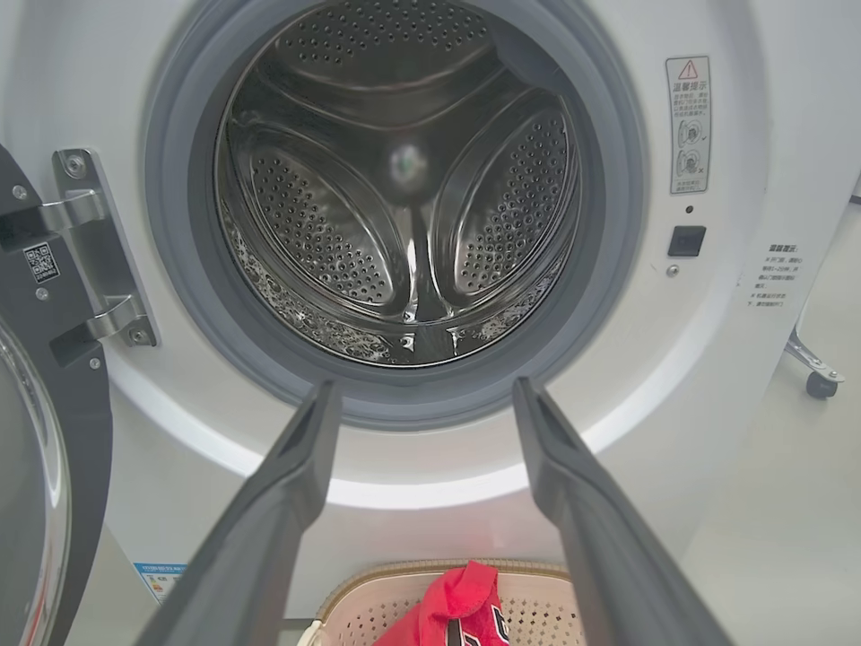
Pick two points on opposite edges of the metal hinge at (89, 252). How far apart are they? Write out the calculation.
Actual size ≈ 11.4 cm
Endpoints: (57, 152), (116, 335)
Size in the image = √((116 − 57)² + (335 − 152)²) = 192 px
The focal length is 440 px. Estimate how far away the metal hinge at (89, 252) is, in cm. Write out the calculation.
Distance = focal length × actual size ÷ size in the image = 440 × 11.4 ÷ 192 = 26.1 cm
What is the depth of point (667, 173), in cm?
25.5
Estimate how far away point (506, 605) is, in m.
0.44
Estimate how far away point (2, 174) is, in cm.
21.1
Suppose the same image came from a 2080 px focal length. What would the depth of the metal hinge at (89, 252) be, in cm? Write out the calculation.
Distance = focal length × actual size ÷ size in the image = 2080 × 11.4 ÷ 192 = 123.5 cm
